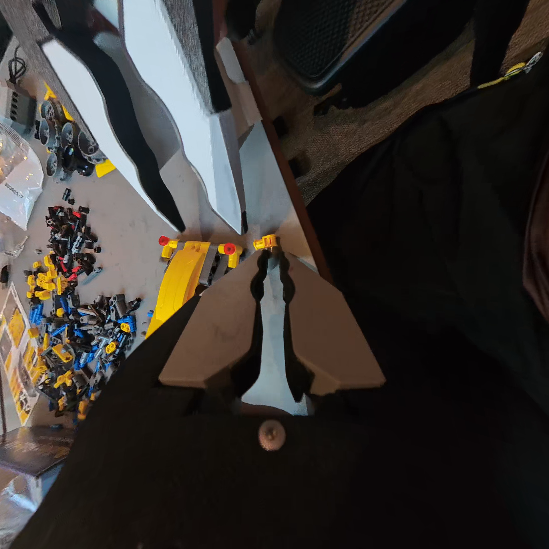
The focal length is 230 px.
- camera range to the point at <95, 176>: 10.4 inches.
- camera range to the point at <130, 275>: 9.1 inches.
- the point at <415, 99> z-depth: 27.7 inches.
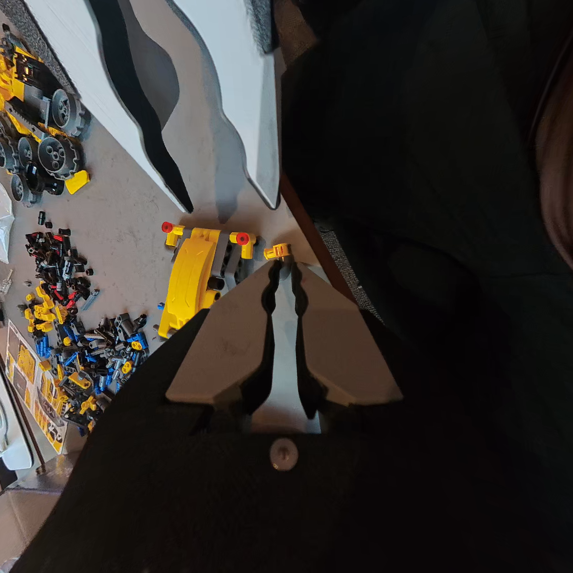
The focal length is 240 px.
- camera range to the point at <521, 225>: 6.5 inches.
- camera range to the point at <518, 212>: 6.4 inches.
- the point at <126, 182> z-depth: 8.4 inches.
